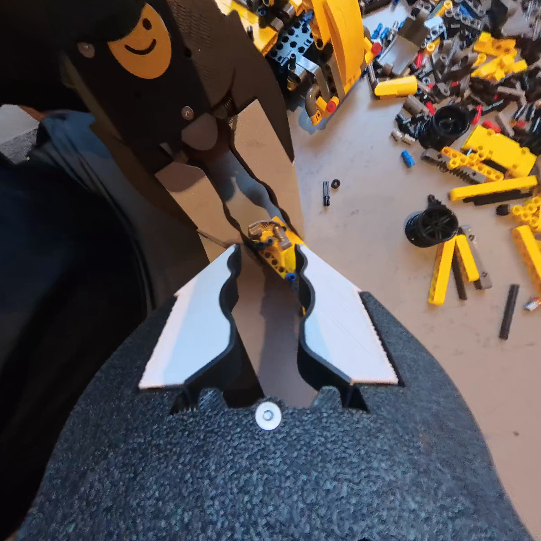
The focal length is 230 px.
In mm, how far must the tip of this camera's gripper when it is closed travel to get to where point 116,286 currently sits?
187

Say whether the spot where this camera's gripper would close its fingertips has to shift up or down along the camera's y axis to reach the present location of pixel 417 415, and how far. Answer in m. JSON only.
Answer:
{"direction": "down", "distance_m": 0.049}

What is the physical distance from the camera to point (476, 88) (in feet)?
0.67

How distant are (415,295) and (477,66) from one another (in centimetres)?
22.0

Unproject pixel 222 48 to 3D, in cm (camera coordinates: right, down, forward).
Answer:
(-2.2, -10.4, 10.6)

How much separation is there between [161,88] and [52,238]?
0.587 ft

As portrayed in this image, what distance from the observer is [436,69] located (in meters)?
0.21

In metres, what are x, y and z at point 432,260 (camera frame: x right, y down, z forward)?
(0.140, -0.009, 0.196)

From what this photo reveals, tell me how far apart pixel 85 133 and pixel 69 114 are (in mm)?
56

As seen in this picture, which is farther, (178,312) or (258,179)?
(258,179)

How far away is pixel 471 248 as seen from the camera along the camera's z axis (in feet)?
0.62

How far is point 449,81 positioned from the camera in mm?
204

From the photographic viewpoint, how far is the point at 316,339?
0.07 meters

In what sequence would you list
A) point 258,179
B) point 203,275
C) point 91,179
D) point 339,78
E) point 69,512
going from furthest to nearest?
1. point 91,179
2. point 339,78
3. point 258,179
4. point 203,275
5. point 69,512

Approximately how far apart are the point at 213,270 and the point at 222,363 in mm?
52

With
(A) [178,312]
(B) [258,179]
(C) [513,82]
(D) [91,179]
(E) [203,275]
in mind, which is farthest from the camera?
(D) [91,179]

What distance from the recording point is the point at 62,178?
27.4 centimetres

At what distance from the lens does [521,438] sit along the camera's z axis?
178 millimetres

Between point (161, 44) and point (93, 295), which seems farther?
point (93, 295)

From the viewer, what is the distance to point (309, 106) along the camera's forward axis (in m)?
0.18

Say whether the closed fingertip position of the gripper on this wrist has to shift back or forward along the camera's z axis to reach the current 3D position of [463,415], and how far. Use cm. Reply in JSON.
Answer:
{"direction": "back", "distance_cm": 9.7}

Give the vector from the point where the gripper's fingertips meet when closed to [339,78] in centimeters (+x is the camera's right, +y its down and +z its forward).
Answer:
(5.5, -13.8, 2.7)

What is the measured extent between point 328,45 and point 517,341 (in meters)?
0.27

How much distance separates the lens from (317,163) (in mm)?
208

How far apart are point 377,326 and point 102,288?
0.25 metres

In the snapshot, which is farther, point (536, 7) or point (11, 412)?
point (536, 7)

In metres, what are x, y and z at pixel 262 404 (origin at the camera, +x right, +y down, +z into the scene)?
(-0.002, 0.033, 0.056)
